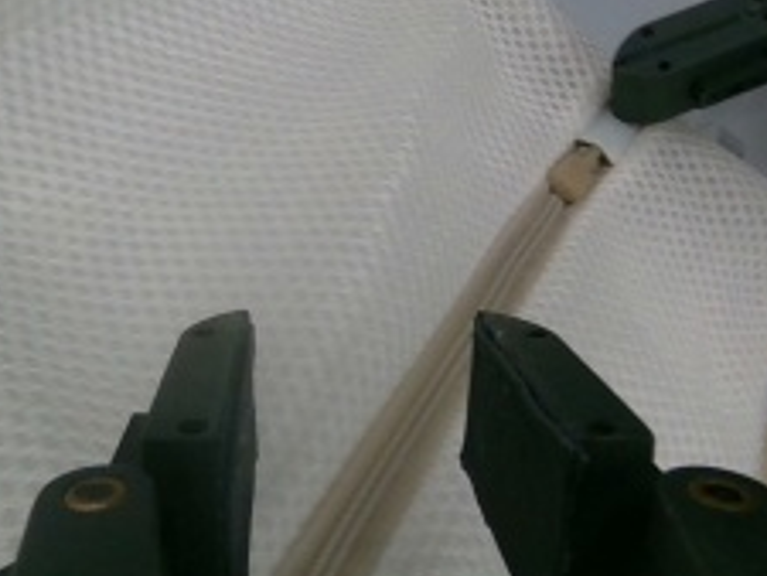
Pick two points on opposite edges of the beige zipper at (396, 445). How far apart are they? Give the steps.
Physical size ≈ 1.4 cm
Edges: (368, 427), (428, 466)
Size in pixels = √((428 − 368)² + (466 − 427)²) = 72 px
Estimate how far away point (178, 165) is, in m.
0.164
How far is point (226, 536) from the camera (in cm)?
7.3
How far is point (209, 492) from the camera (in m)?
0.072
